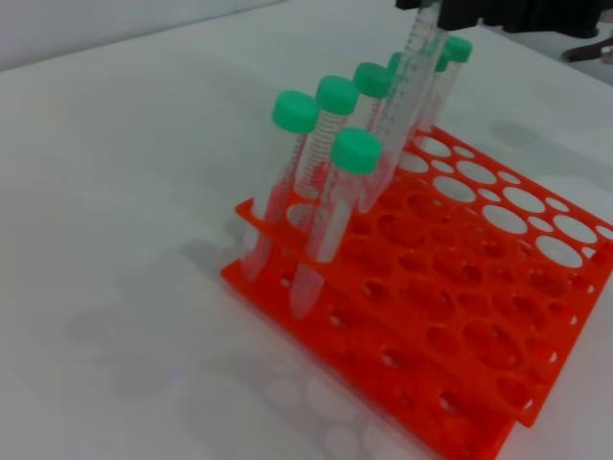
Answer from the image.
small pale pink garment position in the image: not in the image
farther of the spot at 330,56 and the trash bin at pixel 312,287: not found
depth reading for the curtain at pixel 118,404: not in this picture
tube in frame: yes
